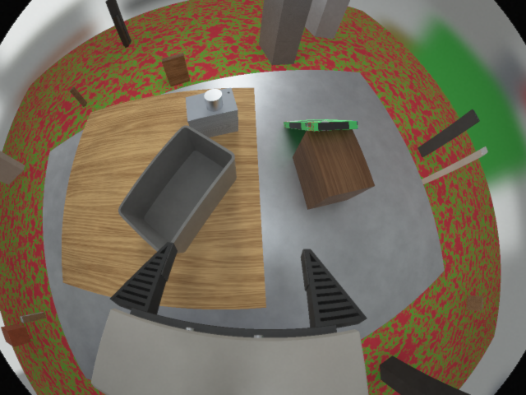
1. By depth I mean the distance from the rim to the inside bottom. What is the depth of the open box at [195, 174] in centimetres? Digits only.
7
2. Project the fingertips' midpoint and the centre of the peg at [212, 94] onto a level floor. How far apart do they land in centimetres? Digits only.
23
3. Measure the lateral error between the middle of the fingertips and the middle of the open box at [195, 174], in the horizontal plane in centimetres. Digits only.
12
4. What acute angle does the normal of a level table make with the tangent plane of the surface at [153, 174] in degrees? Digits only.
0
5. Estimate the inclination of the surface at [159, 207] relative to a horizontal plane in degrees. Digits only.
0
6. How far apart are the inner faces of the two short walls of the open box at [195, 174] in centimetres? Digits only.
15
